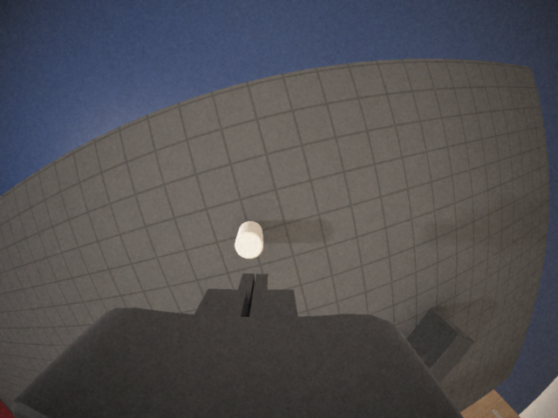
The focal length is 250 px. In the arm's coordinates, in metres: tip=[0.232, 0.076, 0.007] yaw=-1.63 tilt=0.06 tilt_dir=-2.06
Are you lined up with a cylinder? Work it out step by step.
Cylinder: at (249, 240)
Where the gripper would land: (256, 253)
Offset right in the picture ~ -0.005 m
Offset up in the picture ~ 0.011 m
Picture right, in the arm's axes = (cos(yaw), sin(yaw)) = (cos(-1.63), sin(-1.63)) = (-0.059, -0.998)
Picture up, in the arm's axes = (-sin(yaw), cos(yaw)) = (0.998, -0.059)
Move = offset right * picture right + offset up * picture up = -0.005 * (-0.059, -0.998) + 0.011 * (0.998, -0.059) = (0.011, 0.004) m
Target = tip + move = (0.232, 0.076) + (0.011, 0.004) = (0.243, 0.080) m
Length of the move = sqrt(0.011**2 + 0.004**2) = 0.012 m
Lined up (within 0.02 m)? 0.012 < 0.02, so yes
